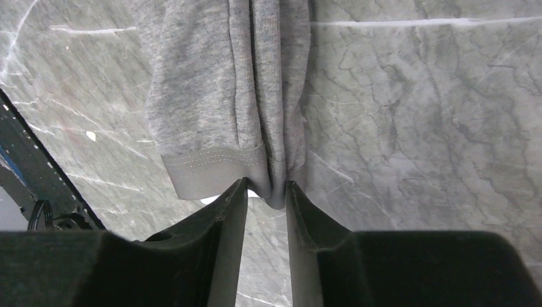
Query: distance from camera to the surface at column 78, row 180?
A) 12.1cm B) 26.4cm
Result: B
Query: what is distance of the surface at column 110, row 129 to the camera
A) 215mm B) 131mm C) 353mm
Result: A
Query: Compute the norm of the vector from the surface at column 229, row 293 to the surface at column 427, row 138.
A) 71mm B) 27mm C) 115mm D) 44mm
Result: C
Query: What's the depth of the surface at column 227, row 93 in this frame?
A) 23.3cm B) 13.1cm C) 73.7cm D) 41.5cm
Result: B
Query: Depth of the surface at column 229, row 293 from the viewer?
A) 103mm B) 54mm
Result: A
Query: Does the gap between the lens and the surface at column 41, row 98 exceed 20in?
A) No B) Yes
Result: A
